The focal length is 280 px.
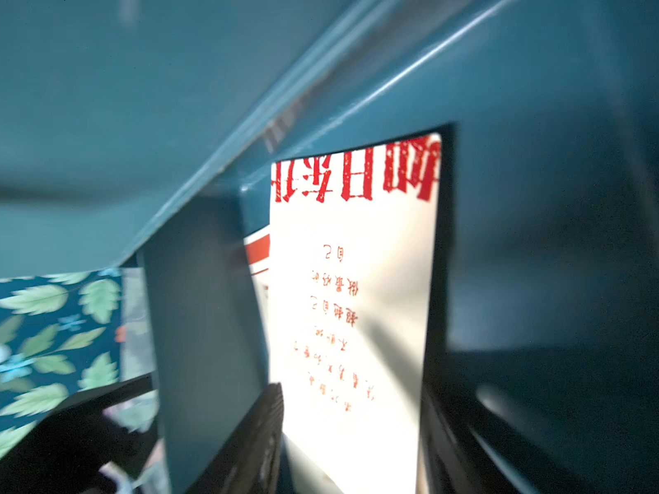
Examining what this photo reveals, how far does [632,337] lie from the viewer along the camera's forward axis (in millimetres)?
62

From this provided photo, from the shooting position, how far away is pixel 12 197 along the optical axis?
2.63 inches

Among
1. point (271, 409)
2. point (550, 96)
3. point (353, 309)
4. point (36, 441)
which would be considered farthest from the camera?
point (36, 441)

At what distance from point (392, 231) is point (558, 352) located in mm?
56

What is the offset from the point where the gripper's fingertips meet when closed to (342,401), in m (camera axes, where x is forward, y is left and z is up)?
(0.029, -0.003, -0.015)

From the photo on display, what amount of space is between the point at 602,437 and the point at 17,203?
0.505 feet

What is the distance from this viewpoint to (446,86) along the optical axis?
0.253 feet

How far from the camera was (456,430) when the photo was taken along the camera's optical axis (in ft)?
0.254

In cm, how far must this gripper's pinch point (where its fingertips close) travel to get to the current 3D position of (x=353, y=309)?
3.3

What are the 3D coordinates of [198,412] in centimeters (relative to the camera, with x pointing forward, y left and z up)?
(13.9, 6.5, -7.6)

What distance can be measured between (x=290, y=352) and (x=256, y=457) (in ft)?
0.233

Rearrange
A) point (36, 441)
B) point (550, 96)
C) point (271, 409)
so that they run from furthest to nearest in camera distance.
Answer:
point (36, 441), point (271, 409), point (550, 96)

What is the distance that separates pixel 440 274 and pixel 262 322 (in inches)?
4.44

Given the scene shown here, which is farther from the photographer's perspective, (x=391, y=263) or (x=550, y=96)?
(x=391, y=263)

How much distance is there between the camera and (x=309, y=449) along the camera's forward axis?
14.3 cm

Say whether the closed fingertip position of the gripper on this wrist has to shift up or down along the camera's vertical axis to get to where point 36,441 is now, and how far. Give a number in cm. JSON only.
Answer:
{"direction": "down", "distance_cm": 5.3}

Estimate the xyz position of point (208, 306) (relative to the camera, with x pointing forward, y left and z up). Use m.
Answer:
(0.148, 0.064, -0.029)

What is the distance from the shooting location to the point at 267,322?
0.540 feet

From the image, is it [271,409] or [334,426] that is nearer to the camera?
[271,409]

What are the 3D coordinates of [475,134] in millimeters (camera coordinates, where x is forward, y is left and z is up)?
(75, -41, 29)

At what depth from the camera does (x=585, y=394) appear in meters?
0.069

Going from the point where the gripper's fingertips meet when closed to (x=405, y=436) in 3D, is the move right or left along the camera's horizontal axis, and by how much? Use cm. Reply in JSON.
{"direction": "right", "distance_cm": 2.6}

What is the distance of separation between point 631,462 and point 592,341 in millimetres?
27

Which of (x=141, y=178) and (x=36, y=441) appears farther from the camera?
(x=36, y=441)

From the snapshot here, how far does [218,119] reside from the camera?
63 mm

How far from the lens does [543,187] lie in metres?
0.068

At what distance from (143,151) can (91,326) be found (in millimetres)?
645
